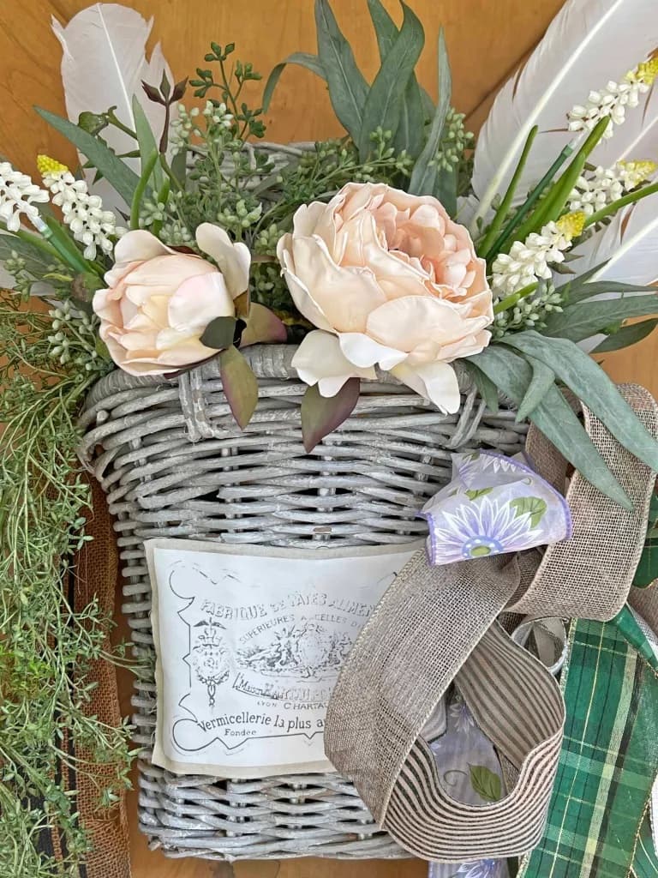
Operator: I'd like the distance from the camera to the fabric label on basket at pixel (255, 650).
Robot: By my estimate, the fabric label on basket at pixel (255, 650) is 31.0 in from the camera.
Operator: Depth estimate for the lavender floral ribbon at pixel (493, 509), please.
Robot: From the viewpoint of this photo, the lavender floral ribbon at pixel (493, 509) is 28.7 in away.
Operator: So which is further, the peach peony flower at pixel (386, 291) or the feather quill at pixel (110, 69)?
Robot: Of the peach peony flower at pixel (386, 291) and the feather quill at pixel (110, 69), the more remote from the camera is the feather quill.
